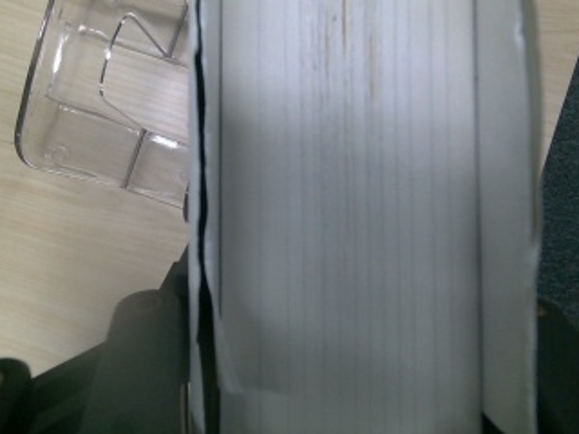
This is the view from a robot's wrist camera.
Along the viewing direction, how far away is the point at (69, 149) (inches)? ~11.4 in.
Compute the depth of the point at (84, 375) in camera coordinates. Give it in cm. ~6.4 cm.
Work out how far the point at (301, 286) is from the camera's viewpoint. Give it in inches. ~2.6 in.
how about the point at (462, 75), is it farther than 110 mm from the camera Nope.
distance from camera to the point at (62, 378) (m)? ~0.063 m.
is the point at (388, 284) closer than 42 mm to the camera Nope.
